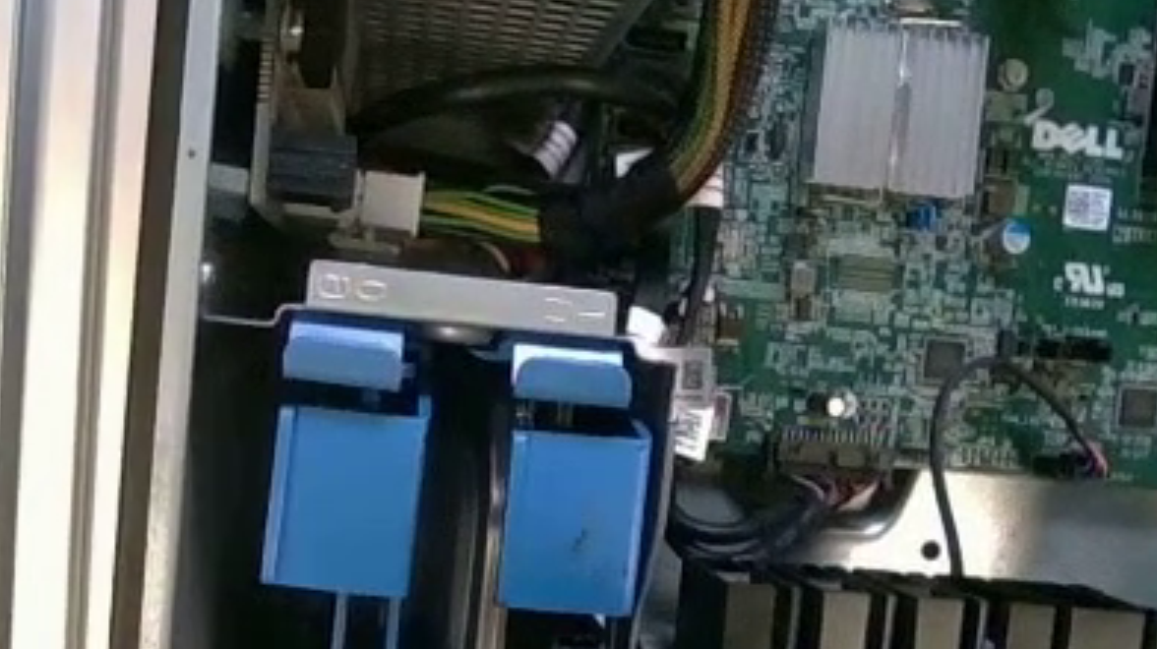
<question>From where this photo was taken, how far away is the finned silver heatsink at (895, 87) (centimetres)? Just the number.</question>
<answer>30.1</answer>
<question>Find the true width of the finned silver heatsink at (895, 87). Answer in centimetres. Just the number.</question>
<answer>4.4</answer>
